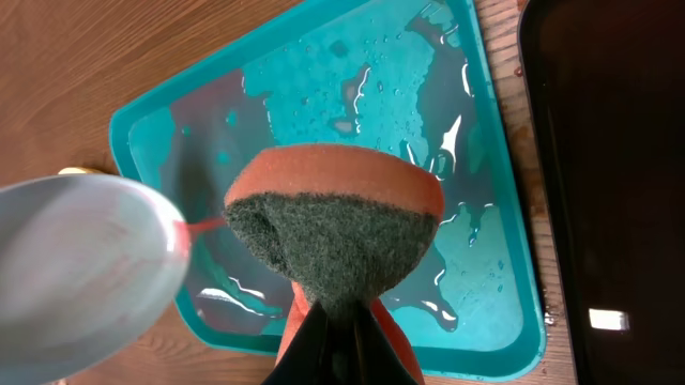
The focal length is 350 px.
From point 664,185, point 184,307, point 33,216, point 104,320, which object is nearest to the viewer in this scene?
point 664,185

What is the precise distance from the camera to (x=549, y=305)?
23.5 centimetres

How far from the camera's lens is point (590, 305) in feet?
0.72

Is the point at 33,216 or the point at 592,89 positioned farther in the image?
the point at 33,216

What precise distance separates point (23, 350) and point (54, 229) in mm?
99

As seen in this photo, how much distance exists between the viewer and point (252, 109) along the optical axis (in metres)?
0.31

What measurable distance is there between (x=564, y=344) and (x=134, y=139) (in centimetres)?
45.9

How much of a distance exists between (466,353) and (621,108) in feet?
0.66

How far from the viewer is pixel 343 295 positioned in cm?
8.5

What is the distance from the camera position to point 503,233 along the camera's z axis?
23.6 cm

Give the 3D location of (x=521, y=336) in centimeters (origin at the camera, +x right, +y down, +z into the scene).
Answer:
(13.2, 10.5, 24.8)

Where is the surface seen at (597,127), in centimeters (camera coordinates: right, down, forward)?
(14.5, -3.6, 19.3)

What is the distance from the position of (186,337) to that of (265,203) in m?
0.49

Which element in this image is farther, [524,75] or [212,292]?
[212,292]

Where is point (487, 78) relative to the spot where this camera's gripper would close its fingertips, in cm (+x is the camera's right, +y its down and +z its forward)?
(8.8, -10.1, 10.9)

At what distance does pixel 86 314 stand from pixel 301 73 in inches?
10.83

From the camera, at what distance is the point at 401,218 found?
0.277 ft

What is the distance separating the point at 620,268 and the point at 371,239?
0.677 ft

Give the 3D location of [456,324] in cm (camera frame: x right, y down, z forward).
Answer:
(9.3, 10.6, 27.3)

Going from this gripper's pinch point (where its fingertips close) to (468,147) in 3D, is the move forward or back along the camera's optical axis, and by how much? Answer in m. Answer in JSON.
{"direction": "forward", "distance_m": 0.135}

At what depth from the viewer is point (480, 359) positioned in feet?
0.87

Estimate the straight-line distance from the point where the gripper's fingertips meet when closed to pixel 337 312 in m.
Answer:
0.01

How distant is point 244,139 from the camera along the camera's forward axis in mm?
321

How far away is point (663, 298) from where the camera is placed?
0.20 metres

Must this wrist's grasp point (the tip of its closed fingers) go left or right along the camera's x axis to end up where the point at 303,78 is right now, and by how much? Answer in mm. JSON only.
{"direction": "left", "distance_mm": 28}

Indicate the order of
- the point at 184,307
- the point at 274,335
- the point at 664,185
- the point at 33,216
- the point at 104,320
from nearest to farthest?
1. the point at 664,185
2. the point at 33,216
3. the point at 104,320
4. the point at 274,335
5. the point at 184,307

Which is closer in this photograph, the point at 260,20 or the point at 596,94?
the point at 596,94
